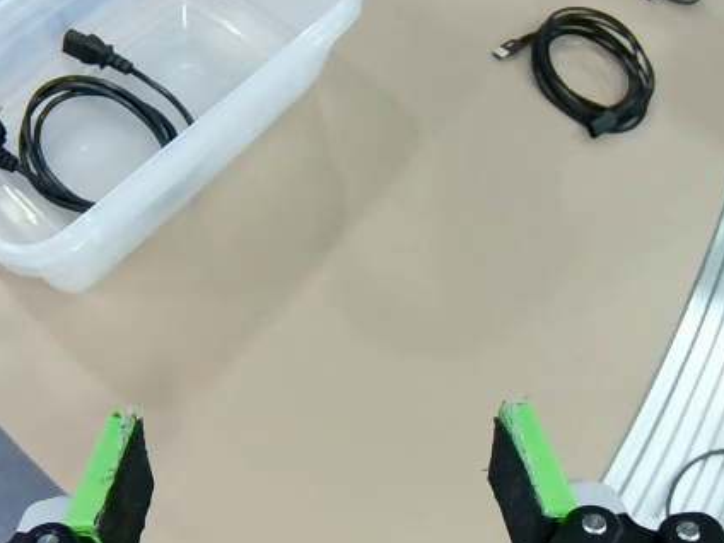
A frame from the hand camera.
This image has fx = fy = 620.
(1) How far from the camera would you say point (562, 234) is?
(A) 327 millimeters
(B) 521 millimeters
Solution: B
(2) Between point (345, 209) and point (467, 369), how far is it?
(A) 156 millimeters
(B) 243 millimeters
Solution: A
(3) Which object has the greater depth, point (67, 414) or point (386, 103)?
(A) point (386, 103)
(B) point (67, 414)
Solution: A
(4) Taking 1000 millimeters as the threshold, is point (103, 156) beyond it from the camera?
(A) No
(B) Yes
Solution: A
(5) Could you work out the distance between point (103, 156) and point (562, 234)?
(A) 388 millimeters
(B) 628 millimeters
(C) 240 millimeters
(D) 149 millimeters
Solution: A
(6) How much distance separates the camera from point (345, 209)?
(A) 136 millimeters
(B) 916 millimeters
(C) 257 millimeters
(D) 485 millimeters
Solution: D
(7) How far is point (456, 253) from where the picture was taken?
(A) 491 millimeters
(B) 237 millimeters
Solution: A
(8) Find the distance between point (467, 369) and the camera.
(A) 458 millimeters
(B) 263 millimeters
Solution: A
